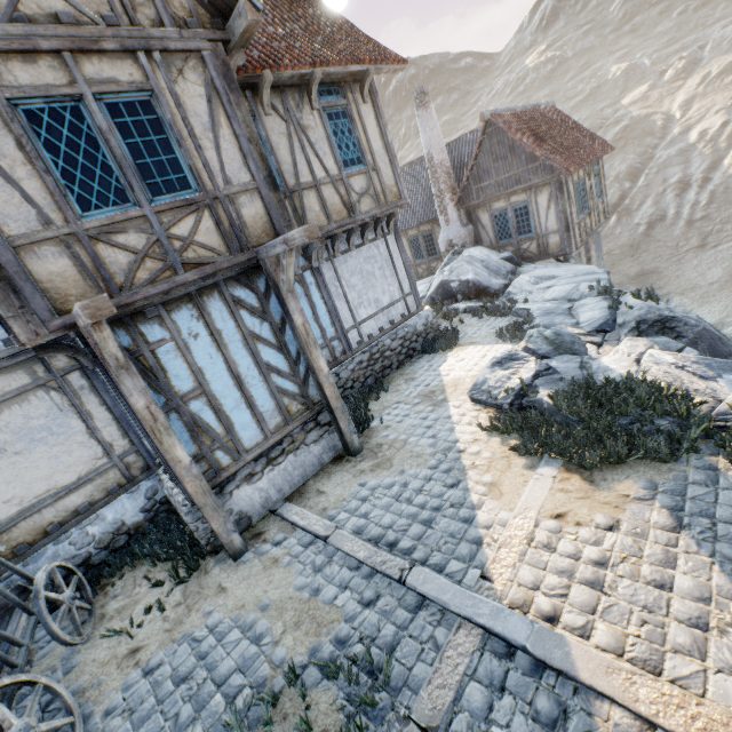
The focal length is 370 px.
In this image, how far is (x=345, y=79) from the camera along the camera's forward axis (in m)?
8.29

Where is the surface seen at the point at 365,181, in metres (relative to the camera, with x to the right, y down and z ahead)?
(-0.01, -4.46, 8.84)

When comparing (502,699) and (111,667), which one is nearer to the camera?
(502,699)

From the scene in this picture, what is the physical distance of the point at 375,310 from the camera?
1000 centimetres

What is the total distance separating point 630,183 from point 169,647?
49.6 m

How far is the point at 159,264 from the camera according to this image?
16.7ft

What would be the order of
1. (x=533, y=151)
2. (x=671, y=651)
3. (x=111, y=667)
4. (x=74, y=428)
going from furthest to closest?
1. (x=533, y=151)
2. (x=74, y=428)
3. (x=111, y=667)
4. (x=671, y=651)

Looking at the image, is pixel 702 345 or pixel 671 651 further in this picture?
pixel 702 345

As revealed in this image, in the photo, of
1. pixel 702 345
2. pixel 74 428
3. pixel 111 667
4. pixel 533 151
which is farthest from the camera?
pixel 533 151

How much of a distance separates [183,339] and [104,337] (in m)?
1.41

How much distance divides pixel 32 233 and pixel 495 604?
6497mm

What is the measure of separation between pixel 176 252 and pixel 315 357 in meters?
2.60

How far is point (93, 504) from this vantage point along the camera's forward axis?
6.57 metres

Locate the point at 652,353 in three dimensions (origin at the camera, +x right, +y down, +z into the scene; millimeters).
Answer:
(4682, -196, 5980)

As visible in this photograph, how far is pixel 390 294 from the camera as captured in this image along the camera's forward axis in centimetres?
1034

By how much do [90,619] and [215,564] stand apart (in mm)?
1922

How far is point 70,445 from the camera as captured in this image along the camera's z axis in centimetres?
635

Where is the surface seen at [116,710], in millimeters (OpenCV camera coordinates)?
(-2819, 3890, 4129)

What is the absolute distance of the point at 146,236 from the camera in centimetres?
497

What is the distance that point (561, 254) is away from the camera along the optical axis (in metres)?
15.0

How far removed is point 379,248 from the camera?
9984 millimetres

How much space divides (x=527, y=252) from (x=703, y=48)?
201 feet

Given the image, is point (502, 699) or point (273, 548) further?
point (273, 548)
